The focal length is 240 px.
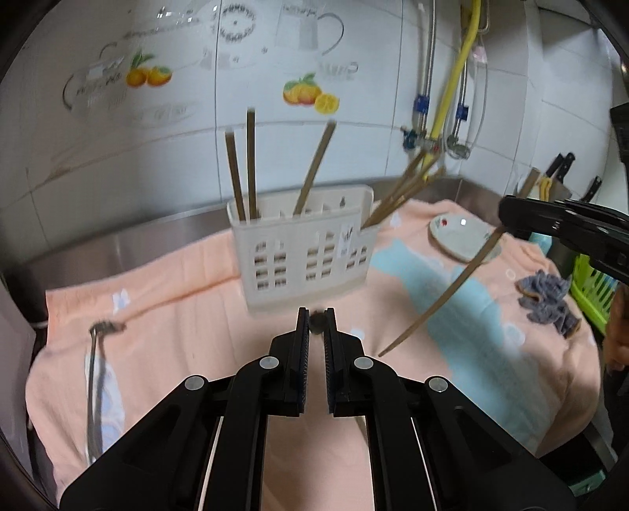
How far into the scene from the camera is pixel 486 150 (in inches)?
19.93

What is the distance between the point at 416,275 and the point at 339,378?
1.219 ft

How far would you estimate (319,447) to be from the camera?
0.179m

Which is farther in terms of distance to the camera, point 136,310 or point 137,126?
point 136,310

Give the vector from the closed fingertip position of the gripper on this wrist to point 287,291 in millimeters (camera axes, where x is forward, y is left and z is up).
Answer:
(177, 38, -13)

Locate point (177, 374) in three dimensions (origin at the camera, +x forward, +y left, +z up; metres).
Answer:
(0.223, 0.162, -0.140)

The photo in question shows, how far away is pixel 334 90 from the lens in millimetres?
326

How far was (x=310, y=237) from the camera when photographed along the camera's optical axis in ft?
0.888

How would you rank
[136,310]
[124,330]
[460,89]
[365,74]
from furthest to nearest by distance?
[460,89]
[365,74]
[136,310]
[124,330]

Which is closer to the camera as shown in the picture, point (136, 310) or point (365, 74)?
point (136, 310)

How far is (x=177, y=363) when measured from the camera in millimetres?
234

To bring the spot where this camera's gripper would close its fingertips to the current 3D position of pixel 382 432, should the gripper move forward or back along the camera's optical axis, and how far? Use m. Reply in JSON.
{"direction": "back", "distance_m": 0.081}

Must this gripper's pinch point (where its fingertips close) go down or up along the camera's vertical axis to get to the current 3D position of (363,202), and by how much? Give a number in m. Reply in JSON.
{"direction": "up", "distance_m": 0.111}

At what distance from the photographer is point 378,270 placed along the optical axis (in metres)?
0.412

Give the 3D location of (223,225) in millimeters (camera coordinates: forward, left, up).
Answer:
(339, 138, 44)

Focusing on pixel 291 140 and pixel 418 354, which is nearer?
pixel 418 354

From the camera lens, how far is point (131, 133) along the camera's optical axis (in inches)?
8.63

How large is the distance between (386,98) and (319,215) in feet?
1.006

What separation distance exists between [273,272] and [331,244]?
7.8cm

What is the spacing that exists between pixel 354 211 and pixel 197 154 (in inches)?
9.02

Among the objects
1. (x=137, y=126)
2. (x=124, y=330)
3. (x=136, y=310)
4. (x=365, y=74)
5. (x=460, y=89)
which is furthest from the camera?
(x=460, y=89)

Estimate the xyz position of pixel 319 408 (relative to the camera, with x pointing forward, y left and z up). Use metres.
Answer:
(0.215, -0.003, -0.161)

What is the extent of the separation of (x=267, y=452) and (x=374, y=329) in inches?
8.14

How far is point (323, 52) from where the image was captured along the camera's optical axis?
0.911 feet

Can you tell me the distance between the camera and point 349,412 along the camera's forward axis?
0.068 metres

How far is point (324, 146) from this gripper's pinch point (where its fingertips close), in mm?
149

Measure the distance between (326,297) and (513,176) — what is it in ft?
1.978
